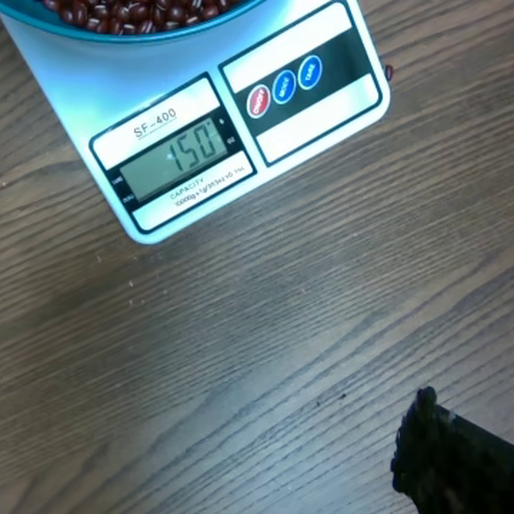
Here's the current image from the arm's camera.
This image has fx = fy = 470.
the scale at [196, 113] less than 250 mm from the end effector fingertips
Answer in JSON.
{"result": true}
